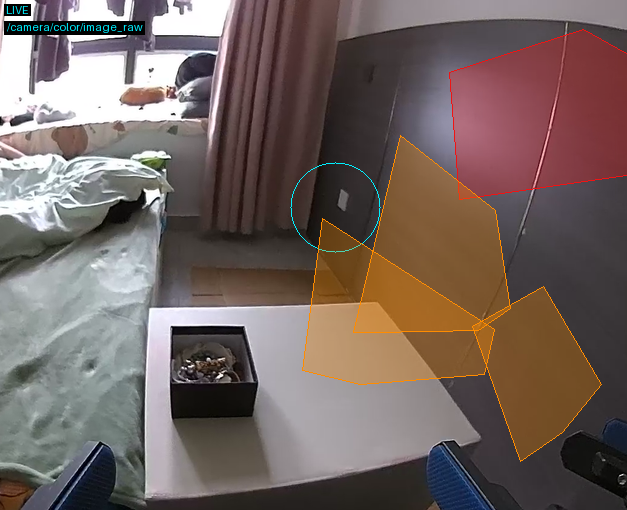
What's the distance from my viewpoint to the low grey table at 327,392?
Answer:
The low grey table at 327,392 is at a depth of 48.3 cm.
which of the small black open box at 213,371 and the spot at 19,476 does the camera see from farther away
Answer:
For the small black open box at 213,371 versus the spot at 19,476, the deeper object is the small black open box at 213,371.
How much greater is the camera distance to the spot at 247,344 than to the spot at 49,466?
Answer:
Relative to the spot at 49,466, the spot at 247,344 is further back by 18.6 cm.
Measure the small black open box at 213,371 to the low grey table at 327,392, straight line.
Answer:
As the crow flies, the small black open box at 213,371 to the low grey table at 327,392 is 16.0 cm.
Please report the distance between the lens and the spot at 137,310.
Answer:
Seen from the camera, the spot at 137,310 lies at a depth of 58.3 cm.
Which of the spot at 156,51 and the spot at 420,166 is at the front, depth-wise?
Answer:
Of the spot at 156,51 and the spot at 420,166, nearest the camera position is the spot at 420,166.
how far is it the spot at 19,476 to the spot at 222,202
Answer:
A string stretched from the spot at 19,476 to the spot at 222,202 would measure 170.5 cm.
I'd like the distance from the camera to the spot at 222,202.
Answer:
The camera is separated from the spot at 222,202 by 187.2 cm.
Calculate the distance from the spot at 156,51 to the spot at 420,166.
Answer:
The spot at 156,51 and the spot at 420,166 sit about 219.7 cm from each other.
